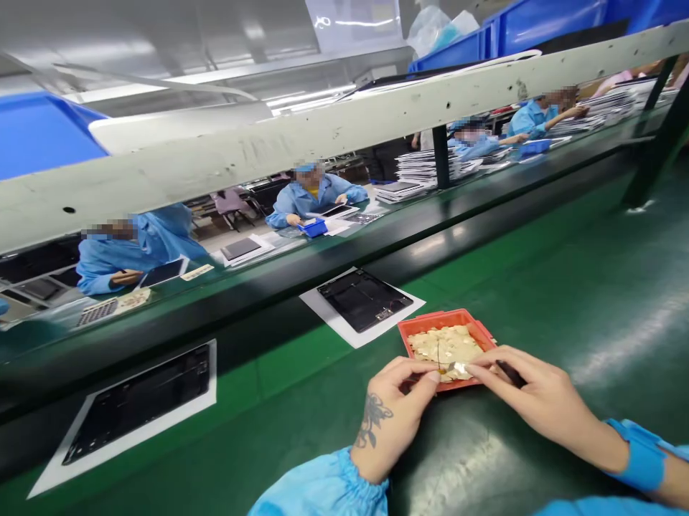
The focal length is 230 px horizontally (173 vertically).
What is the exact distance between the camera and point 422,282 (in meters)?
0.57

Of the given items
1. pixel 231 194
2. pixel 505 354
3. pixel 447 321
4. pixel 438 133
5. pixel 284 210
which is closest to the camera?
pixel 505 354

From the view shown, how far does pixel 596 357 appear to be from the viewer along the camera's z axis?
303mm

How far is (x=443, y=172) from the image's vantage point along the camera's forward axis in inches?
43.32

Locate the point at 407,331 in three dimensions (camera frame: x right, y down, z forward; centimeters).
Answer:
(11.6, 17.7, 40.9)

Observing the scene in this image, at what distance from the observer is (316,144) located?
0.703 feet

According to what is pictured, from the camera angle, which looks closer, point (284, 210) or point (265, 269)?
point (265, 269)

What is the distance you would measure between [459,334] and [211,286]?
90.2 centimetres

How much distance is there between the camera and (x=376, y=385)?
0.24m

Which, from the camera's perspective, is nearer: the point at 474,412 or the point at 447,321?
the point at 474,412

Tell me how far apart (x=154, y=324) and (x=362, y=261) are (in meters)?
0.72

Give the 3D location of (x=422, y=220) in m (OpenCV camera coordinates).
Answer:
(0.416, -0.268, 1.198)

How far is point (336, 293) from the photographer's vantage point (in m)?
0.64

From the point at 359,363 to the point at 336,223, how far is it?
2.827 feet

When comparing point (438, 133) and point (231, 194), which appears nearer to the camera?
point (438, 133)

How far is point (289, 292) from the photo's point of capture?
2.328 feet

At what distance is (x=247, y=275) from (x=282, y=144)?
892 millimetres

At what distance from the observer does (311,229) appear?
1062 mm

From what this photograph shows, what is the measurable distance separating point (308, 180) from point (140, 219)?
34.02 inches

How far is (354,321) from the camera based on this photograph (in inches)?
20.22

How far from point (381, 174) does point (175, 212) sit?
4.33 m

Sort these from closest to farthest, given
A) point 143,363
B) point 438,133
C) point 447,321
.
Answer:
point 447,321
point 143,363
point 438,133

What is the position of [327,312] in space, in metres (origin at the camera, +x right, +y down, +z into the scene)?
(-0.042, 0.179, 0.569)
